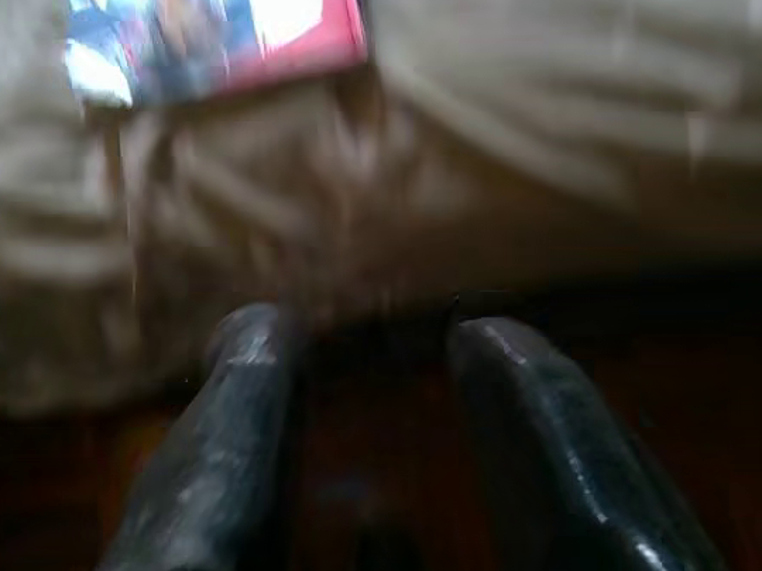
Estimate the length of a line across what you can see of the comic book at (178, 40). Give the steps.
Physical size ≈ 16.7 cm
Edge pixels: (67, 40), (364, 40)
Apparent size = 364 - 67 = 297 px
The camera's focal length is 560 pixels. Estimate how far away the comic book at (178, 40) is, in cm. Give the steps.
Depth = focal length * physical size / apparent size = 560 * 16.7 / 297 = 31.5 cm
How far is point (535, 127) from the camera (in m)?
0.303
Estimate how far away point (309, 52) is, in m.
0.302
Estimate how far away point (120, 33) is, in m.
0.308
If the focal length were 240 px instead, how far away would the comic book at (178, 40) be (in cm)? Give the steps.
Depth = focal length * physical size / apparent size = 240 * 16.7 / 297 = 13.5 cm
